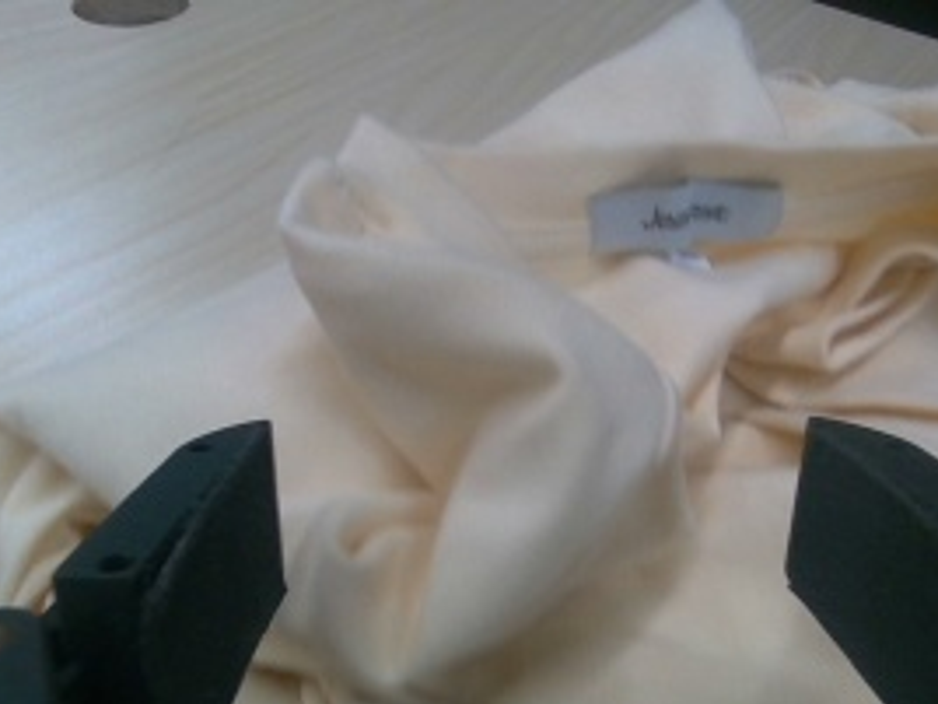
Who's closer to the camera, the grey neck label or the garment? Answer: the garment
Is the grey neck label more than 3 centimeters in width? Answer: no
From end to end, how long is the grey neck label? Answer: 4 centimeters
